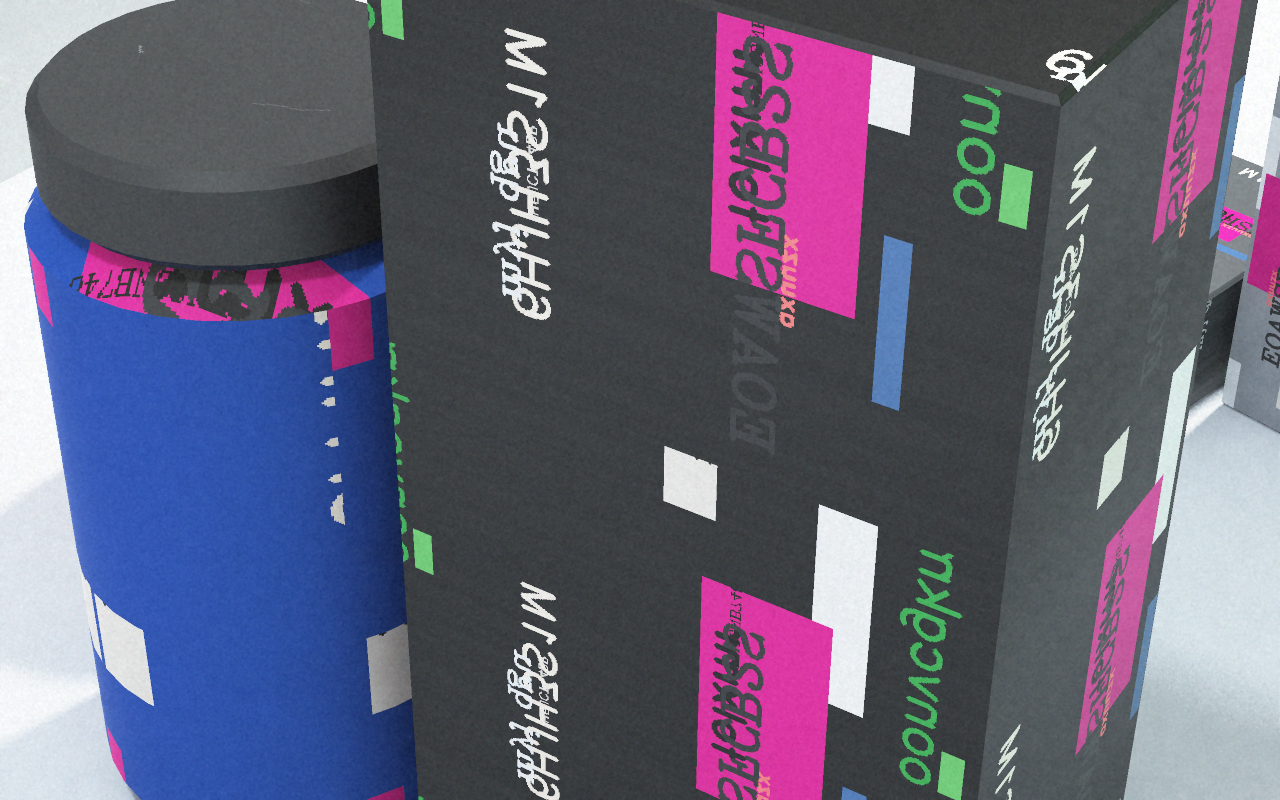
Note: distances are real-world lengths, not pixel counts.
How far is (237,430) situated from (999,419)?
117mm

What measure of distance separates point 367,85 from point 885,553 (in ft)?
0.345

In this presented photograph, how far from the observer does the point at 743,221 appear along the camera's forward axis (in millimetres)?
256

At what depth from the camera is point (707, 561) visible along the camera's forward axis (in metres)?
0.285

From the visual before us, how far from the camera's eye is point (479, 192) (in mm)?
277

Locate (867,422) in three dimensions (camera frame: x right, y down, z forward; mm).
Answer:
(25, 3, 260)

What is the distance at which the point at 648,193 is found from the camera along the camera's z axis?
26.2 centimetres

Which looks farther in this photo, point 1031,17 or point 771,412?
point 771,412

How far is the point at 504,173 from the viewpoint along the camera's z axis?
0.273 metres

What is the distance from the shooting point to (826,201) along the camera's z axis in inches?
9.79

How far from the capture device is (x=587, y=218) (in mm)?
269

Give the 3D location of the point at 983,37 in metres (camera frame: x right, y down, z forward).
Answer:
(0.035, -0.037, 0.238)

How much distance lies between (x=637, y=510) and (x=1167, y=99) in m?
0.081

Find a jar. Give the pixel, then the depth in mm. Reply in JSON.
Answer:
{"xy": [227, 395], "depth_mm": 316}

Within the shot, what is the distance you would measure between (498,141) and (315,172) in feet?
0.138

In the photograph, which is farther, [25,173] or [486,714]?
[25,173]

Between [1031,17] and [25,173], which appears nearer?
[1031,17]

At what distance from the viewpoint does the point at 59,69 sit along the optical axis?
326 millimetres
